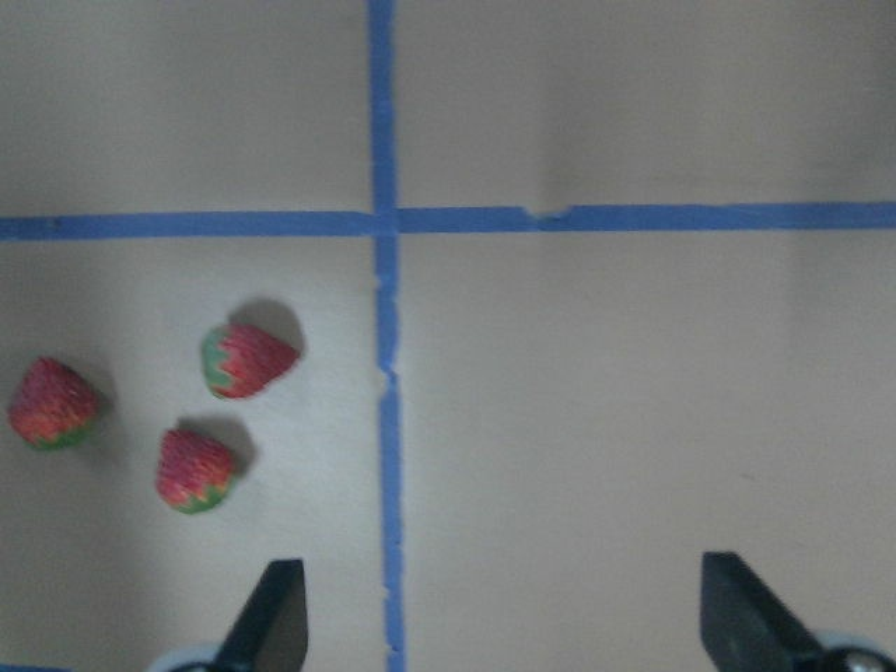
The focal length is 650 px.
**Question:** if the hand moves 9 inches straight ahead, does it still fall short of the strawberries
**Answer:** Nope

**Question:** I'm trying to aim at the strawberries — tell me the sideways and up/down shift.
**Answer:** Left 3.6 inches, up 1.6 inches

